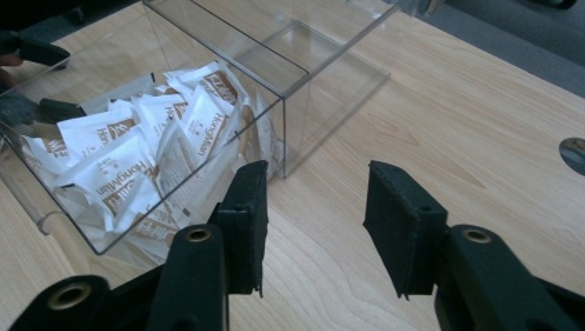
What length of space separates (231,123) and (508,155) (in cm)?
27.6

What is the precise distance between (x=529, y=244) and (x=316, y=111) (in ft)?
0.70

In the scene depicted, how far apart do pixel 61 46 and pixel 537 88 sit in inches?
22.76

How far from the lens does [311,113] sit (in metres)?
0.24

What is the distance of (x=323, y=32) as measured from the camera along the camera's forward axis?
15.30 inches

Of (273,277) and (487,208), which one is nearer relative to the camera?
(273,277)

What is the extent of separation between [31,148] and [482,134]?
1.312 ft

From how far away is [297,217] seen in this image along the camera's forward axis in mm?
264

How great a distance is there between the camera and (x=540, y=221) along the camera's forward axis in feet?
0.87

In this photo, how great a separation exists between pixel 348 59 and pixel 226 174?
0.13 meters

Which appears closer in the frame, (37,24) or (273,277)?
(273,277)

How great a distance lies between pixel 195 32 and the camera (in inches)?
9.89

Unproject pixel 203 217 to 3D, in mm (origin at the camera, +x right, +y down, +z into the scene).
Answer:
(-63, 37, 213)

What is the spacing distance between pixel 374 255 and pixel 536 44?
61.32 inches

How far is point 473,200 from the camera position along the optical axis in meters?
0.28

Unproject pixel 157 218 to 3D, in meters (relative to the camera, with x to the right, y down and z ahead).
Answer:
(-0.089, 0.036, 0.199)

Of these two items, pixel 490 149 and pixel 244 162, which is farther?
pixel 490 149

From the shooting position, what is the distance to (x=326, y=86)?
23.0 centimetres

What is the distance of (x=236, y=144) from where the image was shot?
0.22 m

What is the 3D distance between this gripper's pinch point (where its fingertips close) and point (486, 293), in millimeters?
68

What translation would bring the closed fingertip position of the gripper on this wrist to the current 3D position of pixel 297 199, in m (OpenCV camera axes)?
(-0.004, 0.024, 0.160)

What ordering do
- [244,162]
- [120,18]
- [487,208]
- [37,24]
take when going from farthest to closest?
[37,24] → [120,18] → [487,208] → [244,162]

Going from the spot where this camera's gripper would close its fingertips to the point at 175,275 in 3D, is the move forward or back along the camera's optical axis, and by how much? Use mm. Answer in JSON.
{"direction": "back", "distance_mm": 56}

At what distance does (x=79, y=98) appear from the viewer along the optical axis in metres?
0.25

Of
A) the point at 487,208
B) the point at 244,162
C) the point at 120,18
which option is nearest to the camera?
the point at 244,162

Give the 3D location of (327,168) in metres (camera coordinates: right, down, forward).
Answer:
(0.034, 0.004, 0.289)

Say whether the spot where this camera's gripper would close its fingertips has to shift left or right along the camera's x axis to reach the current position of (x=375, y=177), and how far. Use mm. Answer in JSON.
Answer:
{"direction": "right", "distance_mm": 17}
